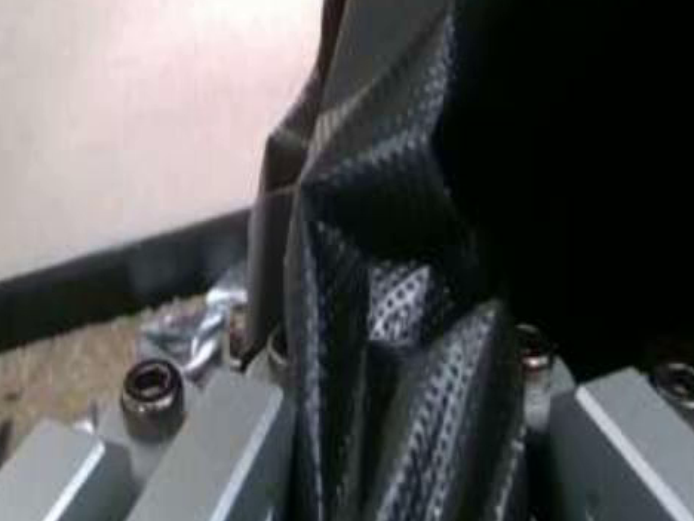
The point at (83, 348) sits 50.2cm from the camera.
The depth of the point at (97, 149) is 43.4cm.
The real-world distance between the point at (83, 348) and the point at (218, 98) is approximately 17.0cm.
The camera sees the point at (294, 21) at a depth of 42.7cm.
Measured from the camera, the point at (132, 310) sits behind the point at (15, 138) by 10.6cm.
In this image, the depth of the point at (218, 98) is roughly 44.3cm.
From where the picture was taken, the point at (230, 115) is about 45.4cm away.
